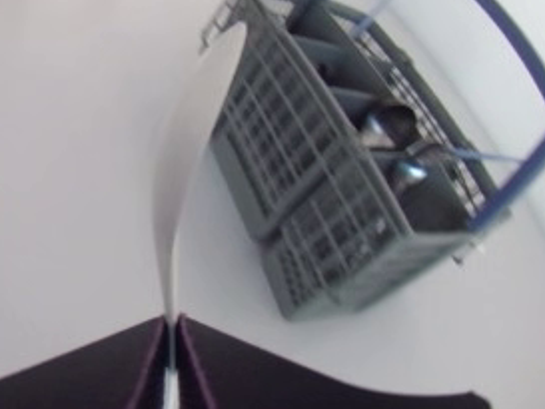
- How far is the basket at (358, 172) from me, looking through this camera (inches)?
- Estimated at 9.3 in.
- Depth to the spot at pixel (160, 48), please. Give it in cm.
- The camera is 39.9 cm from the spot at pixel (160, 48).
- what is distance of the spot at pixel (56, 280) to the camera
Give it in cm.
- Around 22.9 cm.
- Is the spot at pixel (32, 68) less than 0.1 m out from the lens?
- Nope
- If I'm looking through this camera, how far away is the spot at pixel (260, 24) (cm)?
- That's 28.2 cm.
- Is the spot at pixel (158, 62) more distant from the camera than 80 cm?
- Nope
